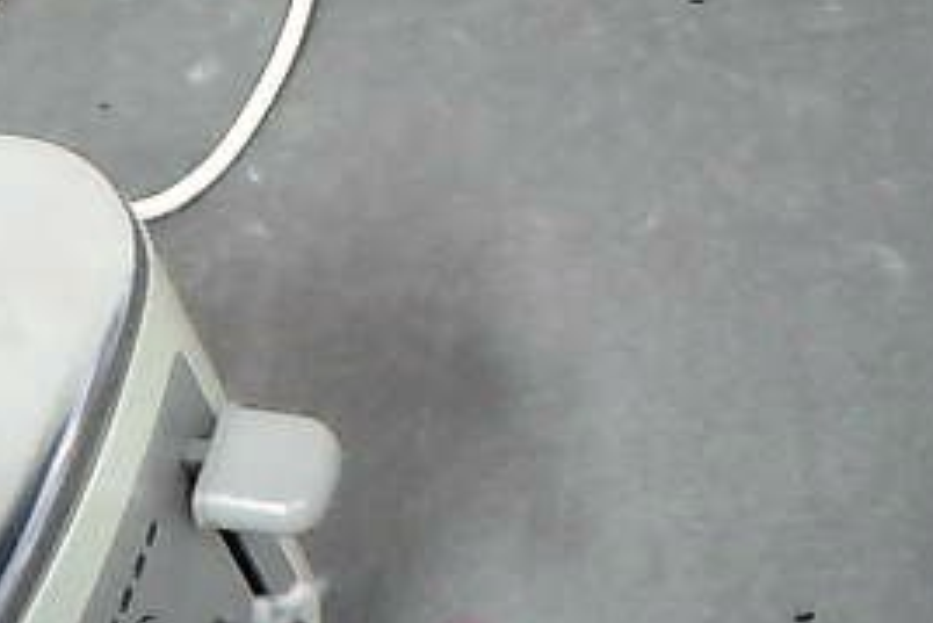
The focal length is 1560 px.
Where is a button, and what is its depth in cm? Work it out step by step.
Pixel: (266, 468)
Edge pixels: (204, 464), (335, 486)
Apparent span = sqrt((335 - 204)^2 + (486 - 464)^2) = 133 px
Real span ≈ 2.8 cm
Depth = focal length * real span / apparent span = 1560 * 2.8 / 133 = 32.8 cm
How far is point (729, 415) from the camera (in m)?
0.455
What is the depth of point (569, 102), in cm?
54.2
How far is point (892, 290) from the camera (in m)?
0.464
